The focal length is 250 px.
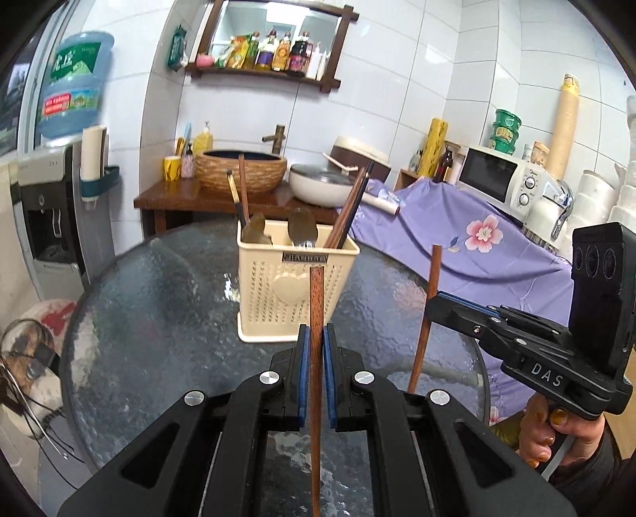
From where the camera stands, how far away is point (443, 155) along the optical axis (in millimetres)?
1021

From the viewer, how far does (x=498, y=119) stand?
2.474ft

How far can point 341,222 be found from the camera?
1.085 ft

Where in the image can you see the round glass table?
(159,318)

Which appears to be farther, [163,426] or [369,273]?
[369,273]

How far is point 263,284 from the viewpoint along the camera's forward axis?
27.9 cm

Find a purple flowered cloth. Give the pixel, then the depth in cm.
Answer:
[457,235], 85.7 cm

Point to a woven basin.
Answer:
(264,175)

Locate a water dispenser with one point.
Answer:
[52, 207]

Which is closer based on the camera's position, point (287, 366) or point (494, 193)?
point (287, 366)

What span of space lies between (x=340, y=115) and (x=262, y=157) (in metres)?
0.48

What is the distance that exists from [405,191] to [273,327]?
1078mm

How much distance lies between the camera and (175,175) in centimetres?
93.2

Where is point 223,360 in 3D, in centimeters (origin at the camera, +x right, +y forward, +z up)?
(-12.4, 28.9, -12.3)

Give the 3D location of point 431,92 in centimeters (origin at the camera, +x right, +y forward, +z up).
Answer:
(68.5, 107.6, 105.6)

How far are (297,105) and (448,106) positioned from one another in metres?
0.93

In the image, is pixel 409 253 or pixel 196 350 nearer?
pixel 196 350

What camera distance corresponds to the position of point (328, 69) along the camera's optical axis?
3.007 ft

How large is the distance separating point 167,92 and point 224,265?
898mm

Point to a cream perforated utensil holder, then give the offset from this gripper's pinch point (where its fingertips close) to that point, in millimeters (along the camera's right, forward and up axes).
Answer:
(296, 284), offset (-25, 159, 14)

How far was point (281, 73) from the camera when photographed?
0.85 m

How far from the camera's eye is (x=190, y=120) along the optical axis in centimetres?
94.1

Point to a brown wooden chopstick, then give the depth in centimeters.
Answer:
[317,302], 12.4 centimeters
